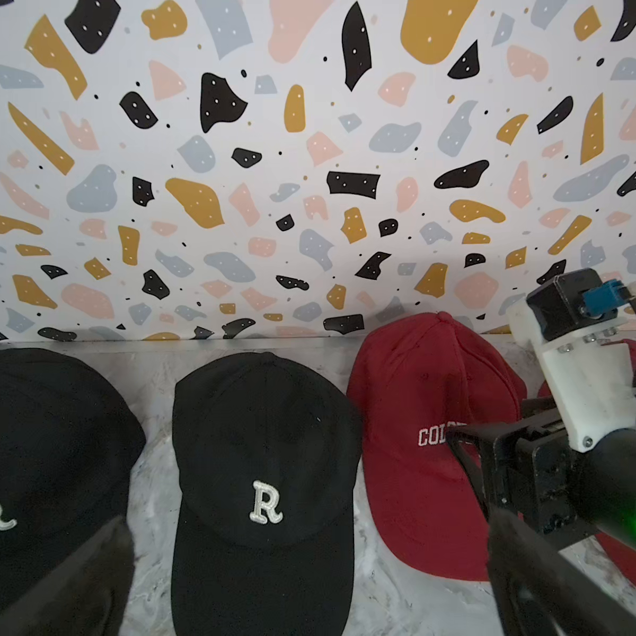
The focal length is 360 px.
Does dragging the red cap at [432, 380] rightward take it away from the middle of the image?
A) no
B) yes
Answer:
B) yes
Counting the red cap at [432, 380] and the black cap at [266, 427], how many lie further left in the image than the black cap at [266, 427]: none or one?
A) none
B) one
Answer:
A) none
